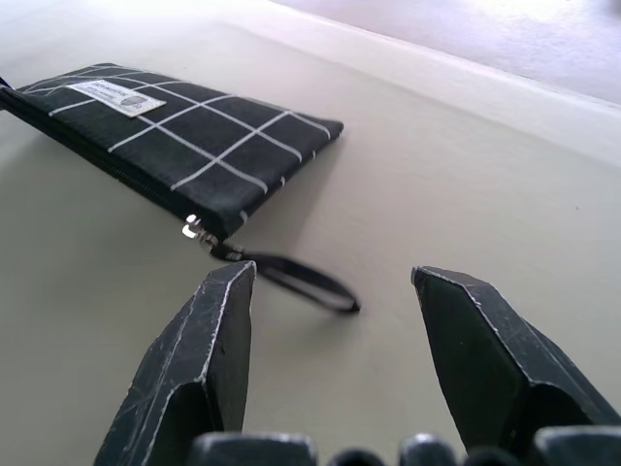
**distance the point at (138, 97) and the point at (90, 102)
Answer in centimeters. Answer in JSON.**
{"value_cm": 2.6}

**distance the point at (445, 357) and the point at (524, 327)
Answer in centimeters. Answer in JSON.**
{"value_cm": 2.0}

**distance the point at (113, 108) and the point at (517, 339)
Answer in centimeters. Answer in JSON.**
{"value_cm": 22.9}

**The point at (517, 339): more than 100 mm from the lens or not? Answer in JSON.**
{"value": false}

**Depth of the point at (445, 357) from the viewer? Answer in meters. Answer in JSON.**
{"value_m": 0.080}

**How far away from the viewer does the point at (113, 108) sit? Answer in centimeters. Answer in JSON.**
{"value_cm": 21.6}

